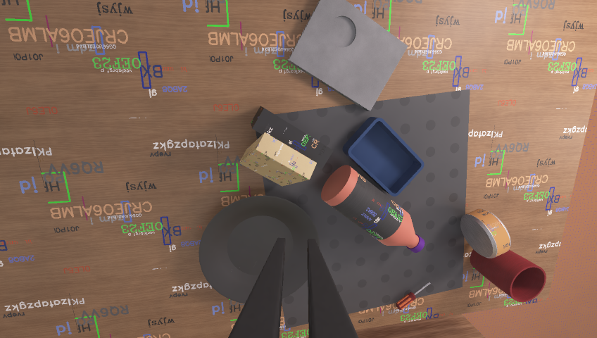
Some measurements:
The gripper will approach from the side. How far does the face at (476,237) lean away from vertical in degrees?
0
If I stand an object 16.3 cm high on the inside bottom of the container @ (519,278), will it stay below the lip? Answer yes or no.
No
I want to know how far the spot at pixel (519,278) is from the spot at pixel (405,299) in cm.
21.7
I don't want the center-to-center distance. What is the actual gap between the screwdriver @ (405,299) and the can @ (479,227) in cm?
10.6
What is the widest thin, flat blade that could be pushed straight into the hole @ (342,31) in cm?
4.3
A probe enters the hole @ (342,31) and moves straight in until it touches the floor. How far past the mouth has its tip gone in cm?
0.4
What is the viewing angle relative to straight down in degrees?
17
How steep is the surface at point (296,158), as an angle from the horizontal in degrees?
24
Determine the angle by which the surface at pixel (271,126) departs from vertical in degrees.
90
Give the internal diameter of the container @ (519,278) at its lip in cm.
6.7
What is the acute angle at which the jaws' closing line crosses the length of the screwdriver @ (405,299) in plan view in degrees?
38
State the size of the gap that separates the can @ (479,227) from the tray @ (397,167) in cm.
13.5
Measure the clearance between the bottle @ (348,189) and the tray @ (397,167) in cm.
0.6
